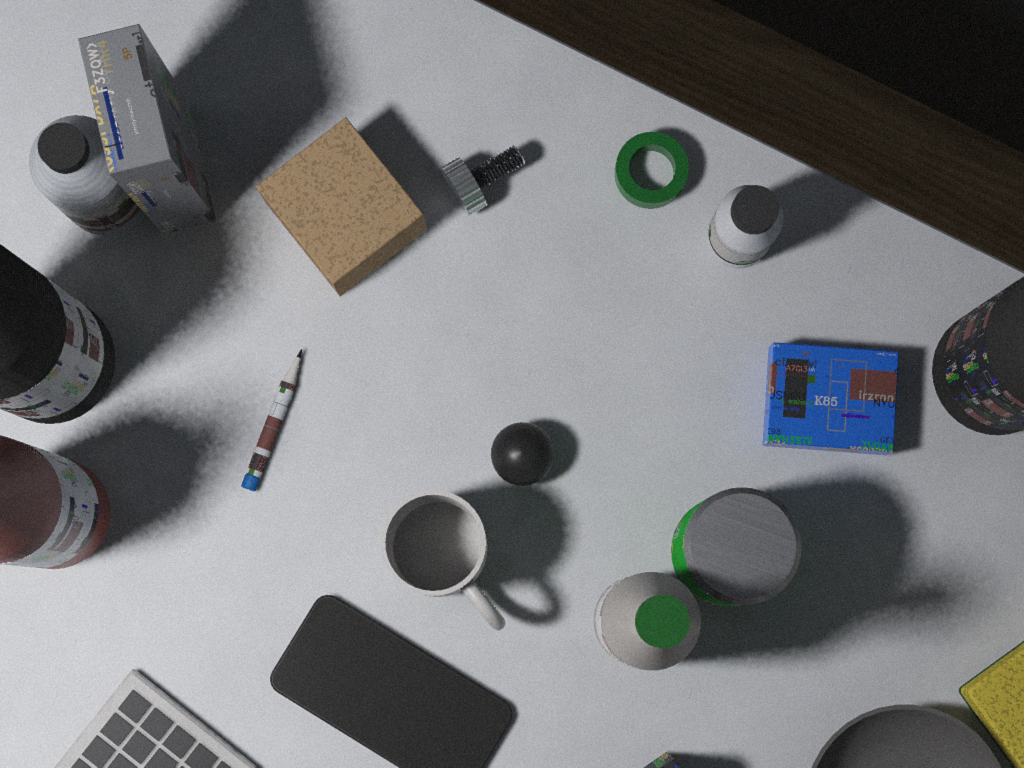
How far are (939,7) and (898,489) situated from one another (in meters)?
0.80

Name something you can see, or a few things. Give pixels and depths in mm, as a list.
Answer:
- bottle (80, 176): 1279 mm
- box (342, 206): 1341 mm

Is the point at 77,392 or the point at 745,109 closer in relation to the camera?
the point at 77,392

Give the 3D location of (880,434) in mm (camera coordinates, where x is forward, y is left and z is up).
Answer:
(1351, -247, -34)

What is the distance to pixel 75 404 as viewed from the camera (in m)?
1.34

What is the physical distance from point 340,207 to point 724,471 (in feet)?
1.04

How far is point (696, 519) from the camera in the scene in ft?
4.15

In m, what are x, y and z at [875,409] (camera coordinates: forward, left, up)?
(1.353, -0.244, -0.017)

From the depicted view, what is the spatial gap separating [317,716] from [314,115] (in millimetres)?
414

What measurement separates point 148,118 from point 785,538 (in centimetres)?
46.9

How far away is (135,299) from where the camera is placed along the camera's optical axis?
4.560 feet

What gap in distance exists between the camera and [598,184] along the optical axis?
1.40 meters

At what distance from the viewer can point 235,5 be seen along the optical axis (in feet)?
4.64

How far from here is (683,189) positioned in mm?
1399

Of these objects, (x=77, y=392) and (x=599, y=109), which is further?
(x=599, y=109)

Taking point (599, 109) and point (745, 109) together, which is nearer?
point (599, 109)

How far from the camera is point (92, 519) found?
131.6 centimetres

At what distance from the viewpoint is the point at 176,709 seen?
1.34m
